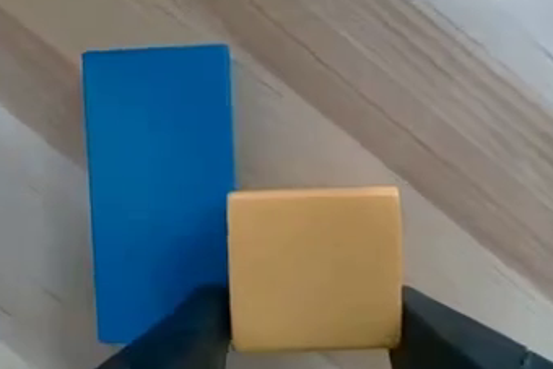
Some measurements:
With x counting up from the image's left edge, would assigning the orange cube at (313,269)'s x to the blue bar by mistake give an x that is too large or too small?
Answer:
Too large
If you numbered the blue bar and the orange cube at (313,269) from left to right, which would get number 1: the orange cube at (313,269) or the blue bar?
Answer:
The blue bar
